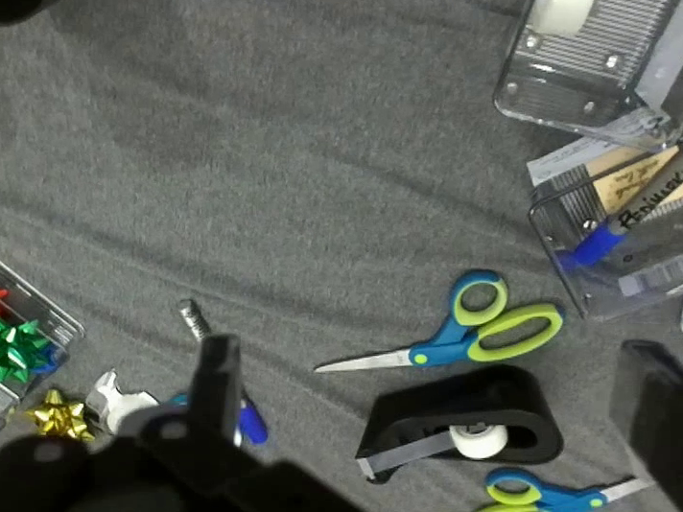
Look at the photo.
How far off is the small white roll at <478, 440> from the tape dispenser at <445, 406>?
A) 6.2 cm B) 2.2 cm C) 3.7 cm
C
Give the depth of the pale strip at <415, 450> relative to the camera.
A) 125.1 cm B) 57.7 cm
B
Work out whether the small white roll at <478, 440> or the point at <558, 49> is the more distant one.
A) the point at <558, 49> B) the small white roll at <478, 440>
B
